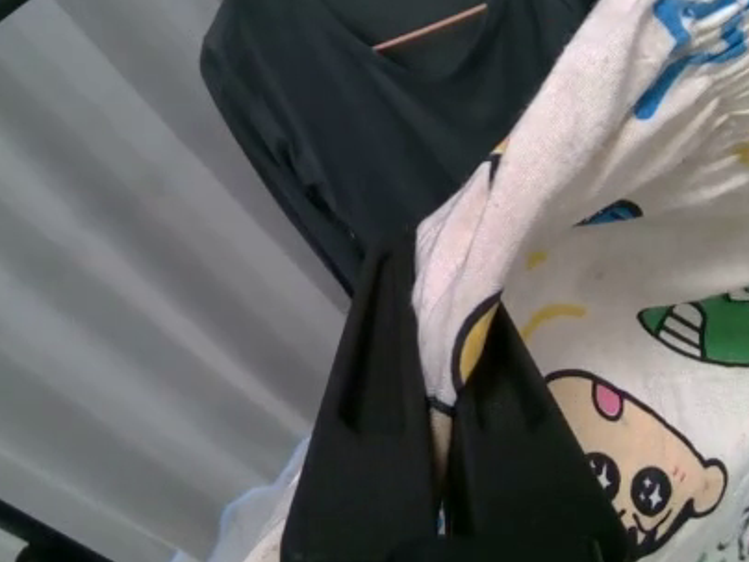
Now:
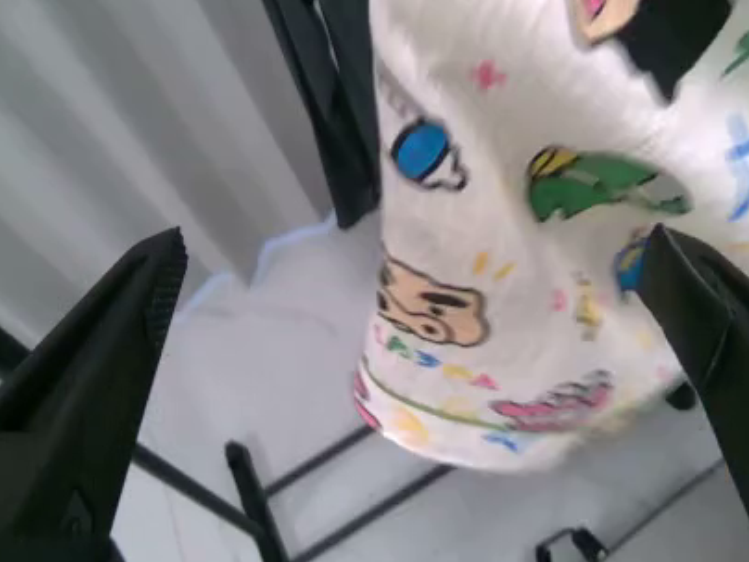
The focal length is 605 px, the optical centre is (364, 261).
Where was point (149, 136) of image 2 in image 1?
[221, 329]
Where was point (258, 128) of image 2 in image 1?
[317, 299]
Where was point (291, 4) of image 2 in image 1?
[310, 215]
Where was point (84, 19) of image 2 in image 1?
[151, 246]
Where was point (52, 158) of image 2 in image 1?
[141, 367]
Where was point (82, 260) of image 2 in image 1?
[180, 452]
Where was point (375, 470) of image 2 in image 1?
out of view
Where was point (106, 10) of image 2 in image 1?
[168, 233]
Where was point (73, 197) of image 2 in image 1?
[164, 397]
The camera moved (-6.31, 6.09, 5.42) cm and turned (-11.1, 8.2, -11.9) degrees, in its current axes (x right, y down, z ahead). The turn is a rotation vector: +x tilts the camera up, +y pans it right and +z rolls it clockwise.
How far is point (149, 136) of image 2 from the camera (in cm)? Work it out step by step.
Match in image 1: (221, 329)
Lens distortion: small
Without the rotation = (221, 329) rotated by (11.1, -8.2, 11.9) degrees = (126, 171)
Disparity in y = 171 - 136 = 35 px
Pixels from centre = 171 - 261 = -90 px
Depth = (focal length * move down - pixels from centre * move ahead) / disparity = (605 * 6.09 - (-90) * 5.42) / 35 = (3684.45 - (-487.8)) / 35 = 4172.25 / 35 = 119.2 cm
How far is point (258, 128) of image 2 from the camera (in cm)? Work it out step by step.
Match in image 1: (317, 299)
Lens distortion: small
Without the rotation = (317, 299) rotated by (11.1, -8.2, 11.9) degrees = (233, 161)
Disparity in y = 161 - 128 = 33 px
Pixels from centre = 161 - 261 = -100 px
Depth = (focal length * move down - pixels from centre * move ahead) / disparity = (605 * 6.09 - (-100) * 5.42) / 33 = (3684.45 - (-542)) / 33 = 4226.45 / 33 = 128.1 cm
